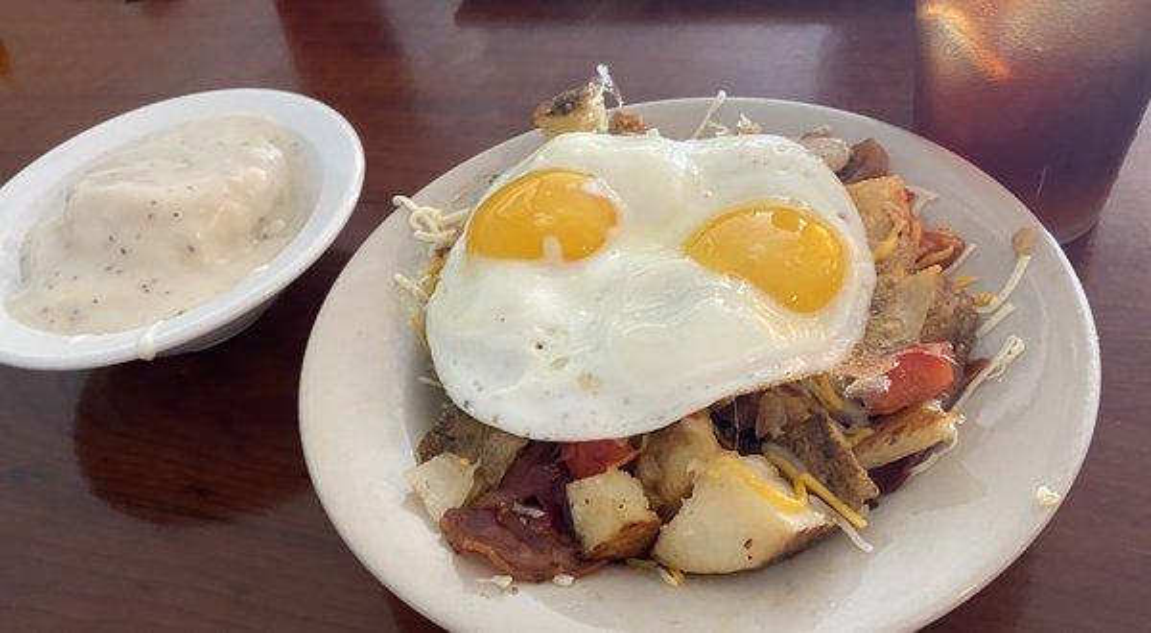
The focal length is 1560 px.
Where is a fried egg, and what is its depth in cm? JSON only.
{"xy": [645, 282], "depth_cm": 48.7}
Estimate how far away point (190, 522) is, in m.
0.499
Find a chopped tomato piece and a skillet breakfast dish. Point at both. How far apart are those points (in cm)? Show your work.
Chopped tomato piece: pixel (914, 378), depth ≈ 45.2 cm
Skillet breakfast dish: pixel (689, 344), depth ≈ 46.3 cm
Difference in the image plane ≈ 6.5 cm
Depth difference = 46.3 - 45.2 = 1.1 cm
Total distance = √(difference in the image plane² + depth difference²) = √(6.5² + 1.1²) = 6.6 cm
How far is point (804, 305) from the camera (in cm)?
47.7
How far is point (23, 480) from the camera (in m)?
0.527
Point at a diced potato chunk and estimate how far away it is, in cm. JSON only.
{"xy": [735, 518], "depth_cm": 42.6}
